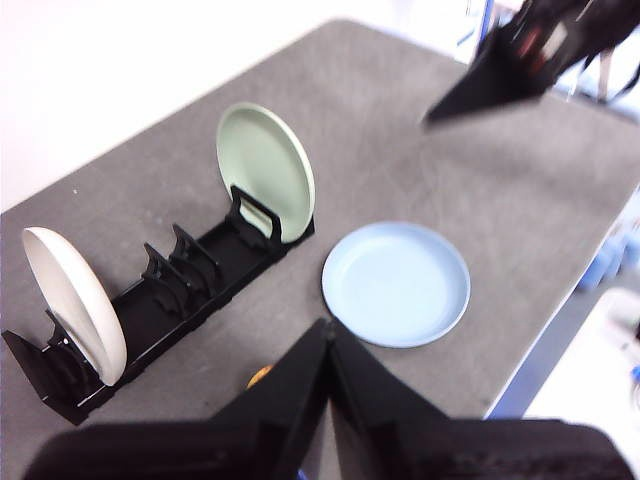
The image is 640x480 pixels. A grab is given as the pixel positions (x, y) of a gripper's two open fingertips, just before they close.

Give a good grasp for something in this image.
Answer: [[415, 253], [439, 232]]

